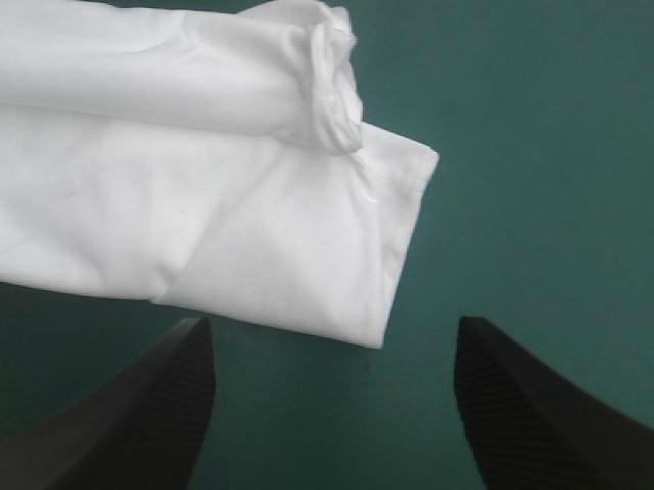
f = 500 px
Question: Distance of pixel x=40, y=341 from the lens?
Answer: About 27.2 cm.

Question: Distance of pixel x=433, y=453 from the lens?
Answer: About 27.5 cm.

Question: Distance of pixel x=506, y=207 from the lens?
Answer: About 27.9 cm.

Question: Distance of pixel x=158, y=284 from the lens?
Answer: About 27.0 cm.

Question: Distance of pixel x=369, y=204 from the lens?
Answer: About 27.5 cm.

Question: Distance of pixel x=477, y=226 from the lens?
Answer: About 27.9 cm.

